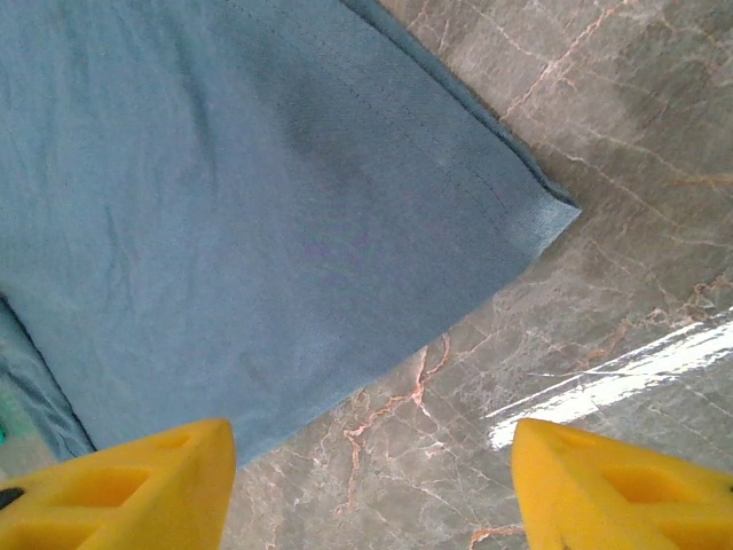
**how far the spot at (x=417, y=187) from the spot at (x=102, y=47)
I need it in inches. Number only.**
6.3

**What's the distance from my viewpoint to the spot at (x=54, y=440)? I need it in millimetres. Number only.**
441

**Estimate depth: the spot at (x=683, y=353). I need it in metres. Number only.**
0.116

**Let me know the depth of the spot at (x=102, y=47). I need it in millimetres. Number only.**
194

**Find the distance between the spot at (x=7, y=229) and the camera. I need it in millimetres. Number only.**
322

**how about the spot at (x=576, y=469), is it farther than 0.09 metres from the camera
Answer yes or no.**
no

